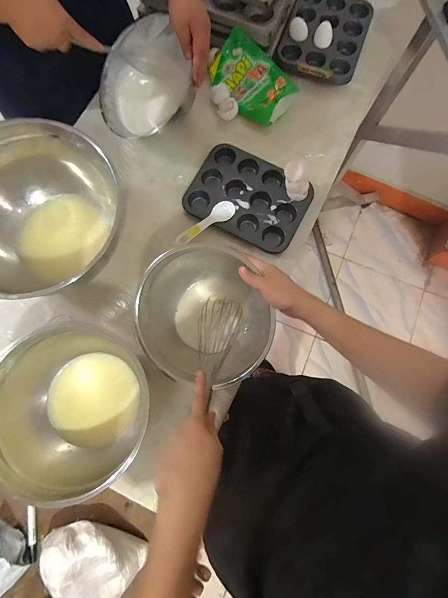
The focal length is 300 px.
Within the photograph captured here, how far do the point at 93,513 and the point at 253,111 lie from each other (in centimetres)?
93.5

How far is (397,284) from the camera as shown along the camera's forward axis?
4.530 feet

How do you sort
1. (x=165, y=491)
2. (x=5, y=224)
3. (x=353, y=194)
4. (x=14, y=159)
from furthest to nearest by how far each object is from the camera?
1. (x=353, y=194)
2. (x=5, y=224)
3. (x=14, y=159)
4. (x=165, y=491)

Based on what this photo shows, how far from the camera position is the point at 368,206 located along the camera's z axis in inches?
56.30

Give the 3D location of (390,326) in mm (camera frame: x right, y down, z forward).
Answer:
(733, 123, 1328)

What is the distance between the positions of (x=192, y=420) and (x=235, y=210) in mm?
443

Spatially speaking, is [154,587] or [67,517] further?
[67,517]

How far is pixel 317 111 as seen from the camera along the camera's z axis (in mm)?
716

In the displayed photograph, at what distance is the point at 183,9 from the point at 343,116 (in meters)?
0.418

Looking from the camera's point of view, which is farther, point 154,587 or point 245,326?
point 245,326

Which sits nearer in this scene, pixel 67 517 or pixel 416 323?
pixel 67 517

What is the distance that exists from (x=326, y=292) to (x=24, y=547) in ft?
4.224

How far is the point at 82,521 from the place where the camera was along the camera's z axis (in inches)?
23.68

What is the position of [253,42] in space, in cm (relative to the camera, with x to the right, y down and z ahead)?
(6.6, -57.5, 67.7)

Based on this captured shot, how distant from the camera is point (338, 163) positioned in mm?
700

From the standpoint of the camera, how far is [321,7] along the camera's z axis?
74.4cm

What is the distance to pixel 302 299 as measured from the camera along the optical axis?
1.399 ft

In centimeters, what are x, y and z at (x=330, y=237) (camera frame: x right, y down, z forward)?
(49.3, -28.3, 138.9)

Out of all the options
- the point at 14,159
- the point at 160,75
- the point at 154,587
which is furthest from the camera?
the point at 160,75

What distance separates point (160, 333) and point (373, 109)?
0.850 metres

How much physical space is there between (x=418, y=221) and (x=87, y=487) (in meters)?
1.572

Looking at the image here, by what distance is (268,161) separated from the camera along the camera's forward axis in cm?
68.3

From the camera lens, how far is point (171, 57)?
0.652 m
